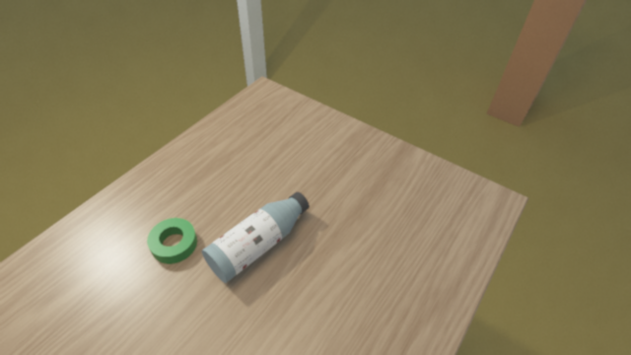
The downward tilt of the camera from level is 48°.
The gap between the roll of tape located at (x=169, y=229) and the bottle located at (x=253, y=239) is 26 millimetres.
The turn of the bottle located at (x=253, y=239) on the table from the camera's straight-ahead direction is 44°.
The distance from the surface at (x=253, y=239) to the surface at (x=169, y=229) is 130 millimetres.
